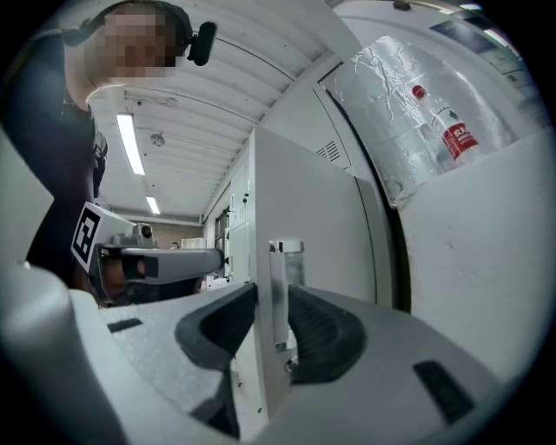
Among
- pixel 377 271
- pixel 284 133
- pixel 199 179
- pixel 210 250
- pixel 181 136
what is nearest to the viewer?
pixel 210 250

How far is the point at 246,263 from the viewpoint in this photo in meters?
0.664

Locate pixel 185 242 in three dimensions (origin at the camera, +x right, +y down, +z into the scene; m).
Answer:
(-3.055, 0.773, 4.206)

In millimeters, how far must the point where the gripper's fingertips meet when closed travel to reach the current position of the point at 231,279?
836

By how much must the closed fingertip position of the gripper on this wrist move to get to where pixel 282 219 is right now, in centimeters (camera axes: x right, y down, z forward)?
(1.9, -5.5, 2.2)

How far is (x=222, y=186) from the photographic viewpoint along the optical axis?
8.973ft

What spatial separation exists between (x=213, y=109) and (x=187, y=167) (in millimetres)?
1357

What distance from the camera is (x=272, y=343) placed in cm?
9.8

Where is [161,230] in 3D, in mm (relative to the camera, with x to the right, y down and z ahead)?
(-3927, 336, 3908)

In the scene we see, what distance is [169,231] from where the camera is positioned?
4.096 metres

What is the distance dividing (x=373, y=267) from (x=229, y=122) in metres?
2.044

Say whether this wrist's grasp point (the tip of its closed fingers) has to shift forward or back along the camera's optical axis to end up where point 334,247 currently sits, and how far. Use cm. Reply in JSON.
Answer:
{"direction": "forward", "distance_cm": 4.5}

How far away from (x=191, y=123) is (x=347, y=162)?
2.043 meters

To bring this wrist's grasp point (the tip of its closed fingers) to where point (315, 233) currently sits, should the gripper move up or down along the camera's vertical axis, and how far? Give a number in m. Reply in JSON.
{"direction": "up", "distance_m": 0.040}

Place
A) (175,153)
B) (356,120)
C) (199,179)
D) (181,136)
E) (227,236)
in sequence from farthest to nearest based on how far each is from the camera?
(227,236), (199,179), (175,153), (181,136), (356,120)

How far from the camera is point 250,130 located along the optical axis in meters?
1.658

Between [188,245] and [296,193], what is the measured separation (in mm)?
5026

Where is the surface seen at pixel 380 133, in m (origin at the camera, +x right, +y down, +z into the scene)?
(0.309, -0.247, 0.263)

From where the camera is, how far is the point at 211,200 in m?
3.615

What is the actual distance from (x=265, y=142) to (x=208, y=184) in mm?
3211

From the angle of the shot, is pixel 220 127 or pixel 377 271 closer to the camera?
pixel 377 271

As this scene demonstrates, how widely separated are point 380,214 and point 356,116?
13.74 inches

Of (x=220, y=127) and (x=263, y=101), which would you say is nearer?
(x=263, y=101)

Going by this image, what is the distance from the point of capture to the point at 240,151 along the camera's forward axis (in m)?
2.005

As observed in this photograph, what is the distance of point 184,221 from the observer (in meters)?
4.355

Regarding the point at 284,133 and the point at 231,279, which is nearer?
the point at 284,133

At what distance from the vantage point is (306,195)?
5.71 inches
